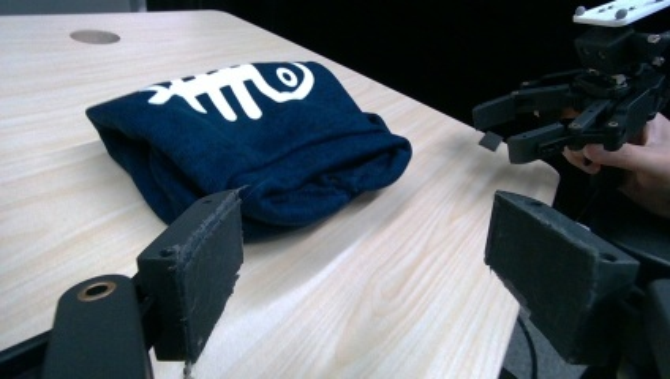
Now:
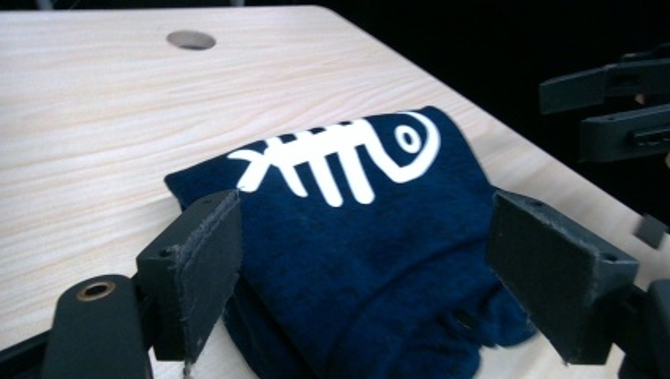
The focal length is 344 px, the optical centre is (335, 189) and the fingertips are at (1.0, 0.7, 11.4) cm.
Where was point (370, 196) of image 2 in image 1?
[259, 113]
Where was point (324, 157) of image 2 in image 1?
[219, 89]
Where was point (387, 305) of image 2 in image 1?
[274, 170]
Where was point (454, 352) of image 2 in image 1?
[325, 194]
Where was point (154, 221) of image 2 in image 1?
[82, 157]
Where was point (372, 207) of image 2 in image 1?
[261, 120]
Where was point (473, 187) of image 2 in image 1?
[343, 108]
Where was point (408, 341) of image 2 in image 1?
[291, 190]
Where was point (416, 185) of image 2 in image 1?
[294, 103]
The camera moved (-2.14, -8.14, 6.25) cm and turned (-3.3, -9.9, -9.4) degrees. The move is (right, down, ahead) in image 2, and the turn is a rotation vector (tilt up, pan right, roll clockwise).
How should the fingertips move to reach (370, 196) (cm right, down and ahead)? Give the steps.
In image 1: (259, 113)
Lens distortion: small
With the camera's turn undone = (259, 113) rotated by (3.3, 9.9, 9.4) degrees = (334, 87)
Parallax in y = 87 - 196 = -109 px
Pixels from centre = 87 - 189 = -102 px
Depth = (focal length * move down - pixels from centre * move ahead) / parallax = (344 * (-8.14) - (-102) * 6.25) / (-109) = (-2800.16 - (-637.5)) / (-109) = -2162.66 / (-109) = 19.8 cm
Right of the camera = (x - centre x) * depth / focal length = (370 - 335) * 19.8 / 344 = 2.0 cm
Down from the camera = (y - centre y) * depth / focal length = (196 - 189) * 19.8 / 344 = 0.4 cm
Offset = (right, down, depth) - fingertips = (2.0, 0.4, 19.8) - (1.0, 0.7, 11.4) = (1.0, -0.3, 8.4) cm
Between the fingers? no
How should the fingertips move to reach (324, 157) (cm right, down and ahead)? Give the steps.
In image 1: (219, 89)
Lens distortion: small
With the camera's turn undone = (219, 89) rotated by (3.3, 9.9, 9.4) degrees = (299, 59)
Parallax in y = 59 - 157 = -98 px
Pixels from centre = 59 - 189 = -130 px
Depth = (focal length * move down - pixels from centre * move ahead) / parallax = (344 * (-8.14) - (-130) * 6.25) / (-98) = (-2800.16 - (-812.5)) / (-98) = -1987.66 / (-98) = 20.3 cm
Right of the camera = (x - centre x) * depth / focal length = (324 - 335) * 20.3 / 344 = -0.6 cm
Down from the camera = (y - centre y) * depth / focal length = (157 - 189) * 20.3 / 344 = -1.9 cm
Offset = (right, down, depth) - fingertips = (-0.6, -1.9, 20.3) - (1.0, 0.7, 11.4) = (-1.6, -2.6, 8.9) cm
Between the fingers? no
